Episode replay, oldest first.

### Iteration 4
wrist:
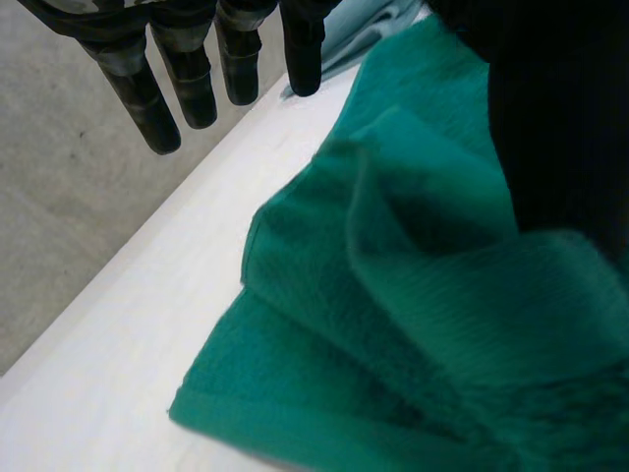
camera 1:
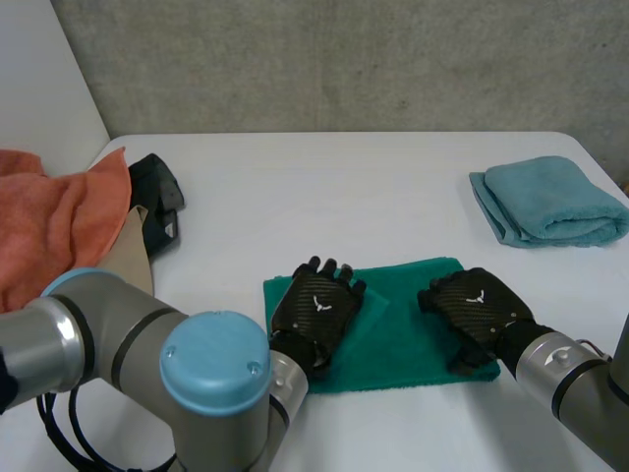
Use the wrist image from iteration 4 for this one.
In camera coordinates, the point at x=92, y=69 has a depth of 63.6 centimeters.

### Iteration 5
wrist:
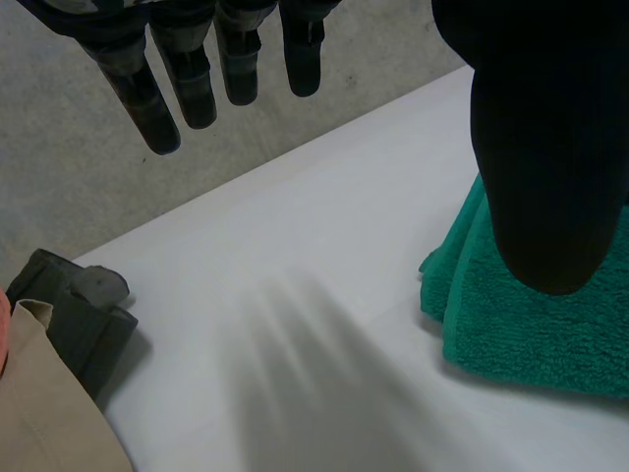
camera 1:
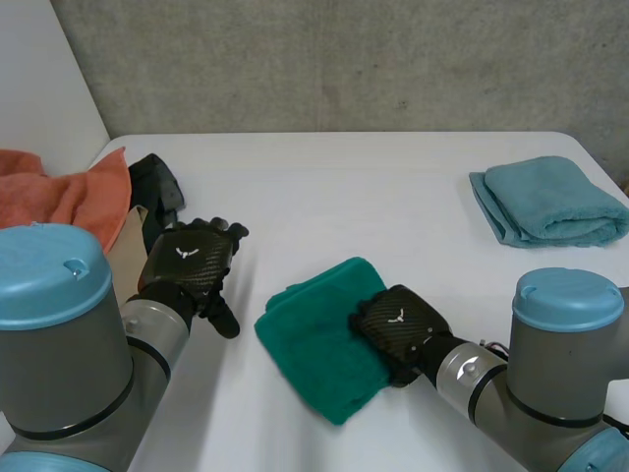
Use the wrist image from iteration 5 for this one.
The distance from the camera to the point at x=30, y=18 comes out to 55.8 centimeters.
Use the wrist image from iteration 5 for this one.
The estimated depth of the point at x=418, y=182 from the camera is 41.6 centimeters.

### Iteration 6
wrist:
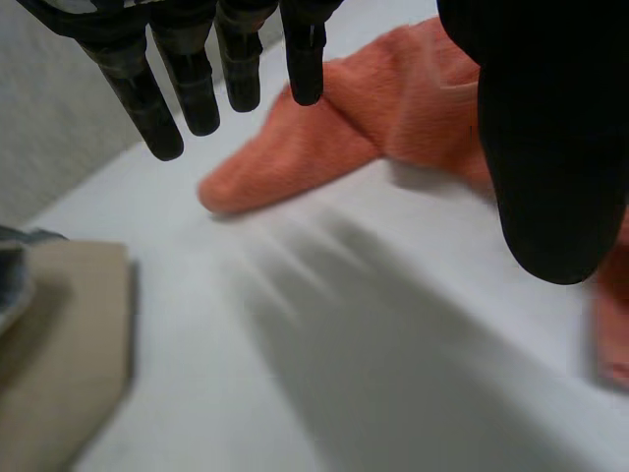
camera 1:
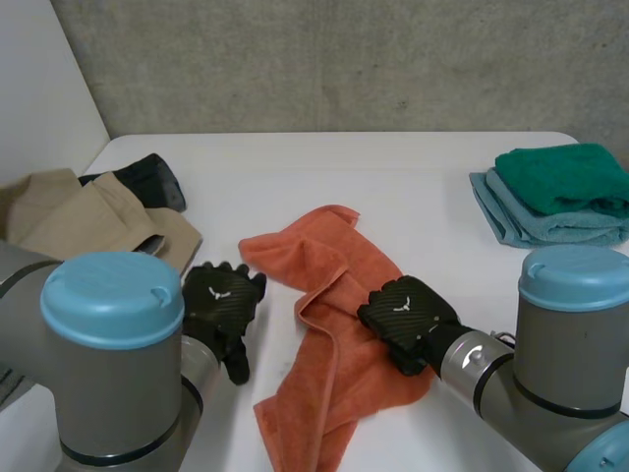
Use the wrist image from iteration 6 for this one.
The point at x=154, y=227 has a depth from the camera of 38.4 centimeters.
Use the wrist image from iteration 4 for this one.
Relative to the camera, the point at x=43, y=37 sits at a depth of 59.4 centimeters.
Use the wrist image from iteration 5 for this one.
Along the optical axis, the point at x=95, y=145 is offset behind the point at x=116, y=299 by 25.3 centimeters.
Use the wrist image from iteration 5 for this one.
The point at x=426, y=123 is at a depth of 58.3 centimeters.
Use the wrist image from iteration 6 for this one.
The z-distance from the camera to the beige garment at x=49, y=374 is 22.5 centimeters.
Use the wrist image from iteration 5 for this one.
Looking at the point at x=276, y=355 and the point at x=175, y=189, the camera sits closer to the point at x=276, y=355.
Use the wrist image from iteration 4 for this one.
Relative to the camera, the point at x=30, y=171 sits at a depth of 58.6 centimeters.
